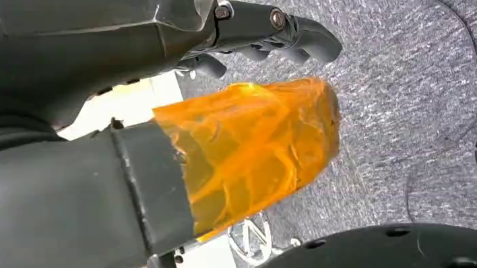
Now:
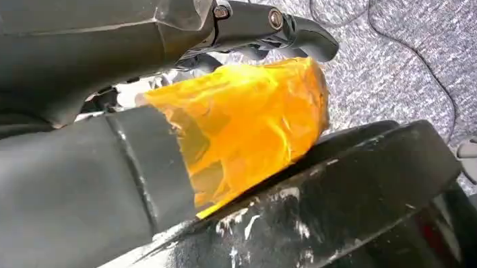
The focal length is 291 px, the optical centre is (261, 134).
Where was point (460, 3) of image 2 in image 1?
out of view
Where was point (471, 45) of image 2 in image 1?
out of view
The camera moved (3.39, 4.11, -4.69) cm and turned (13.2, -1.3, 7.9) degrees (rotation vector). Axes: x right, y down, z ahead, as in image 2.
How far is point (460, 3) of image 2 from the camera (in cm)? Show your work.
Same point in image 1: out of view, so can't triangulate
Estimated depth: about 50.4 cm
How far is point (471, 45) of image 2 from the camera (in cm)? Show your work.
Same point in image 1: out of view, so can't triangulate
Estimated depth: about 50.6 cm
